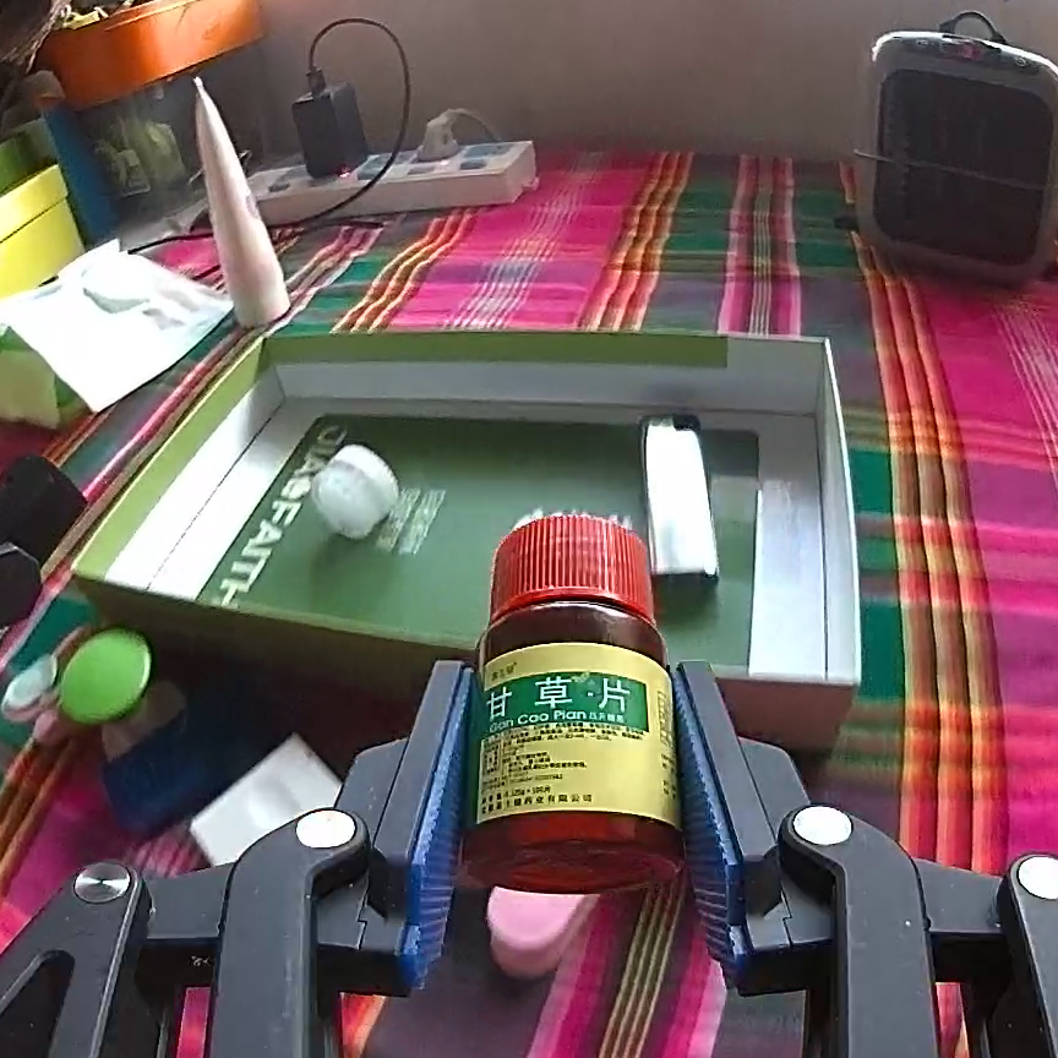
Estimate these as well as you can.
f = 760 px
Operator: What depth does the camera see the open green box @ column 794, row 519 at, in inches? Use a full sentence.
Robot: The depth of the open green box @ column 794, row 519 is 9.7 inches.
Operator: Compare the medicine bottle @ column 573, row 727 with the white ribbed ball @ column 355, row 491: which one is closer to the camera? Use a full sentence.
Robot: Of the medicine bottle @ column 573, row 727 and the white ribbed ball @ column 355, row 491, the one in front from the camera's view is the medicine bottle.
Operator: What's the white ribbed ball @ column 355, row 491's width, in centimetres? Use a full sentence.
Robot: The width across the white ribbed ball @ column 355, row 491 works out to 2.9 centimetres.
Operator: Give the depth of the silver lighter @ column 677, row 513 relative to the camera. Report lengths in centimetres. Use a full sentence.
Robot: The silver lighter @ column 677, row 513 is at a depth of 23.9 centimetres.
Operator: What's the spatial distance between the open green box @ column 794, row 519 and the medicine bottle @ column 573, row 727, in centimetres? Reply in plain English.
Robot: Straight-line distance, the open green box @ column 794, row 519 to the medicine bottle @ column 573, row 727: 16.9 centimetres.
